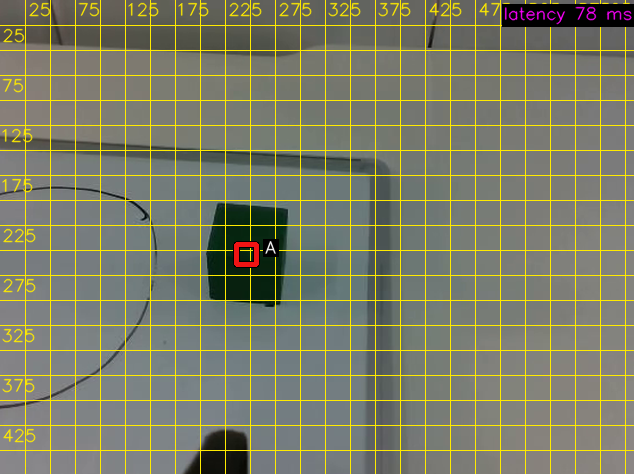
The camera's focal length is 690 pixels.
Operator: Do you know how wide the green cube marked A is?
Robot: 50 millimeters
